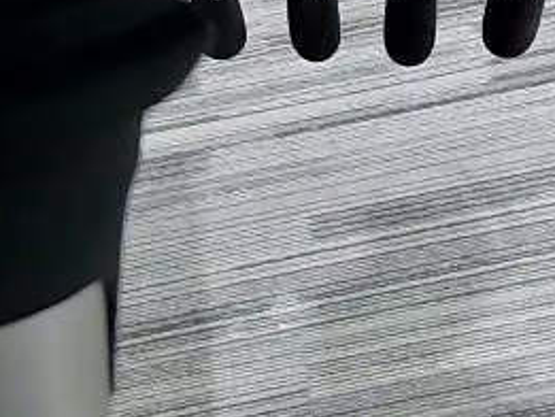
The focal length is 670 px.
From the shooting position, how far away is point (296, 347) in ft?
2.02

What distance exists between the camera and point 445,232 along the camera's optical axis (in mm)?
624

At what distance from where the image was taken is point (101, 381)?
77mm

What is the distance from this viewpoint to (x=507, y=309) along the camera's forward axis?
578 millimetres

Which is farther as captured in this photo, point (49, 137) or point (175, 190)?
point (175, 190)

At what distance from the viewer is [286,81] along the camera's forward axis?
73.2 cm

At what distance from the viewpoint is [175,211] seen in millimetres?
694

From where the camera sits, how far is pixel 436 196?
0.64 m

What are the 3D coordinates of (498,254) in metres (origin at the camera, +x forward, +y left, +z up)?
(0.602, -0.203, -0.042)

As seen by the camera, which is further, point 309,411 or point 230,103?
point 230,103

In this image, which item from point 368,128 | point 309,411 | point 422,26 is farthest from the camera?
point 368,128

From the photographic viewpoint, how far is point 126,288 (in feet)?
2.21

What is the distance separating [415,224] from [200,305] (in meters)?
0.22

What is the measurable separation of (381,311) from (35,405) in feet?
1.84

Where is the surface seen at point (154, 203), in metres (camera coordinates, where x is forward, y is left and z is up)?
(0.704, 0.124, 0.006)

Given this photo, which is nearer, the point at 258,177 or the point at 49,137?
the point at 49,137

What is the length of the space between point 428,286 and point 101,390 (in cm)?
55.7

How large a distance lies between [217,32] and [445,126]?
54.3 cm

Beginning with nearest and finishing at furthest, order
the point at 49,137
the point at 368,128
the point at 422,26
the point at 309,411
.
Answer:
1. the point at 49,137
2. the point at 422,26
3. the point at 309,411
4. the point at 368,128

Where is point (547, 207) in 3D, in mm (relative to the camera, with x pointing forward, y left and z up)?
(607, -252, 1)

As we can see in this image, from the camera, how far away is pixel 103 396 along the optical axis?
0.08 m

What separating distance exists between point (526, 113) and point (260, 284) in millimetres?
313

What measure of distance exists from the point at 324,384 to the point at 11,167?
1.859ft
